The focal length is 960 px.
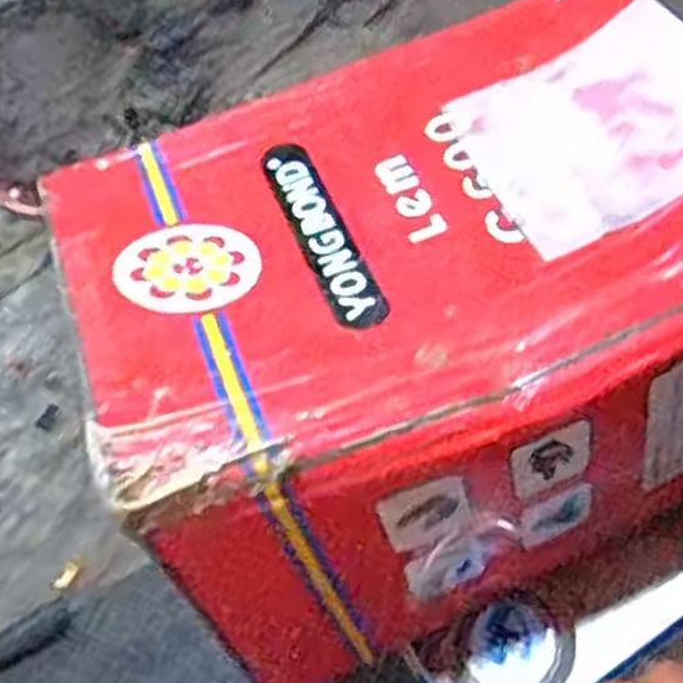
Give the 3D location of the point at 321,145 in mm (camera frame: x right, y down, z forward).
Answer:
(-9, -107, 524)

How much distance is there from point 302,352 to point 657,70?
237 mm

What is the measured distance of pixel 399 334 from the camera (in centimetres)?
43.4

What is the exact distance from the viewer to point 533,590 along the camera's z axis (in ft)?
1.77

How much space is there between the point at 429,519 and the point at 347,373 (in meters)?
0.08

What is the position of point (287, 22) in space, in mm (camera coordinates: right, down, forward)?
(-82, -518, 1554)

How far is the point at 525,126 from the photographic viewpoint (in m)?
0.50

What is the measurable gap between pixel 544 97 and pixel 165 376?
0.25 m

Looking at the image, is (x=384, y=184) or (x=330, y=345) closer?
(x=330, y=345)

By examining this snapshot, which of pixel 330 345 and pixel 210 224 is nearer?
pixel 330 345

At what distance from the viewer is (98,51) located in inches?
65.44

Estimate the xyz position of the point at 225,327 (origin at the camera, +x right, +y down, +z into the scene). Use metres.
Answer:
(-0.050, -0.007, 0.444)

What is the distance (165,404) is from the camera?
411mm

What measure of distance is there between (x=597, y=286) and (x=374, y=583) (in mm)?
177

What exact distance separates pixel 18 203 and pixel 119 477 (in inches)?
42.04

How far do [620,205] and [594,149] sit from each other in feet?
0.14

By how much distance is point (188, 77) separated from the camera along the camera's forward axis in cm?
152.8

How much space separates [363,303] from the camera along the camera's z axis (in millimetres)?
452

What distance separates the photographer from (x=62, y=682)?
2.849 ft

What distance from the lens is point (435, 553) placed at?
18.57 inches
